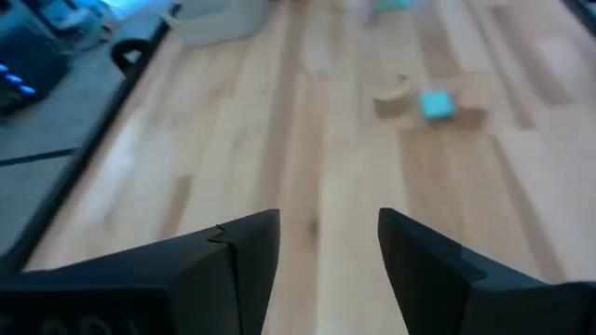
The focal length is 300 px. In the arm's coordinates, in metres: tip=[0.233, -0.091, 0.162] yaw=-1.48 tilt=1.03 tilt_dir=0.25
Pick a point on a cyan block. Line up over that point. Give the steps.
Cyan block: at (438, 107)
Going straight down, the gripper lands at: (369, 326)
Gap right in the image ≈ 0.108 m
Gap up in the image ≈ 0.213 m
Image right, in the arm's axes = (cos(yaw), sin(yaw)) = (cos(-1.48), sin(-1.48)) = (0.091, -0.996)
Image up, in the arm's axes = (-sin(yaw), cos(yaw)) = (0.996, 0.091)
Move = gap right × image right + gap up × image up = 0.108 × (0.091, -0.996) + 0.213 × (0.996, 0.091) = (0.222, -0.088) m
Goal = tip + move = (0.233, -0.091) + (0.222, -0.088) = (0.455, -0.179) m
Length of the move = √(0.222² + (-0.088)²) = 0.239 m
Already lined up (within 0.02 m)? 0.239 ≥ 0.02, so no
